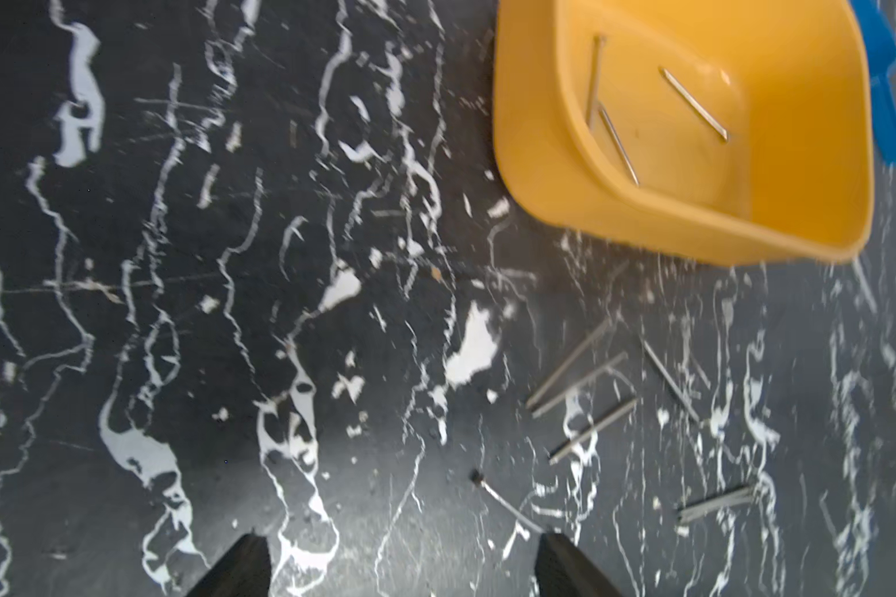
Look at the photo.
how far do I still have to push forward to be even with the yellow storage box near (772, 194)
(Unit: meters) 0.219 meters.
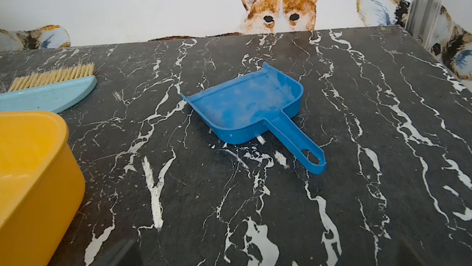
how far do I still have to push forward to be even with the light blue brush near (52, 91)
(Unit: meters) 0.268 meters.
